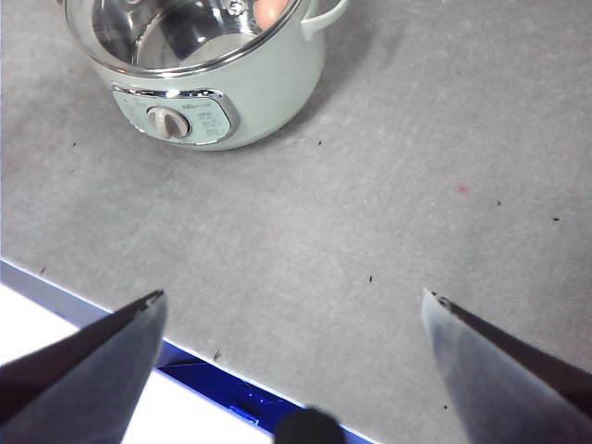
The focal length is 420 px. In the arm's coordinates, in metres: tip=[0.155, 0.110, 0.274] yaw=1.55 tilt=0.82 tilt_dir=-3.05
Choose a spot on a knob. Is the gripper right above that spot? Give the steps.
Knob: at (165, 120)
Going straight down, the gripper lands at: (334, 377)
Gap right in the image ~ -0.146 m
Gap up in the image ~ 0.212 m
Image right, in the arm's axes = (cos(yaw), sin(yaw)) = (cos(1.55), sin(1.55)) = (0.021, 1.000)
Image up, in the arm's axes = (-sin(yaw), cos(yaw)) = (-1.000, 0.021)
Move = gap right * image right + gap up * image up = -0.146 * (0.021, 1.000) + 0.212 * (-1.000, 0.021) = (-0.215, -0.142) m
Target = tip + move = (0.155, 0.110) + (-0.215, -0.142) = (-0.060, -0.032) m
Distance to move = sqrt((-0.215)**2 + (-0.142)**2) = 0.258 m
Lined up (within 0.02 m)? 0.258 >= 0.02, so no
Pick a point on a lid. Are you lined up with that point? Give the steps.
Lid: at (139, 37)
Going straight down, the gripper lands at: (334, 377)
Gap right in the image ~ -0.201 m
Gap up in the image ~ 0.340 m
Image right, in the arm's axes = (cos(yaw), sin(yaw)) = (cos(1.55), sin(1.55)) = (0.021, 1.000)
Image up, in the arm's axes = (-sin(yaw), cos(yaw)) = (-1.000, 0.021)
Move = gap right * image right + gap up * image up = -0.201 * (0.021, 1.000) + 0.340 * (-1.000, 0.021) = (-0.344, -0.194) m
Target = tip + move = (0.155, 0.110) + (-0.344, -0.194) = (-0.189, -0.084) m
Distance to move = sqrt((-0.344)**2 + (-0.194)**2) = 0.395 m
Lined up (within 0.02 m)? 0.395 >= 0.02, so no
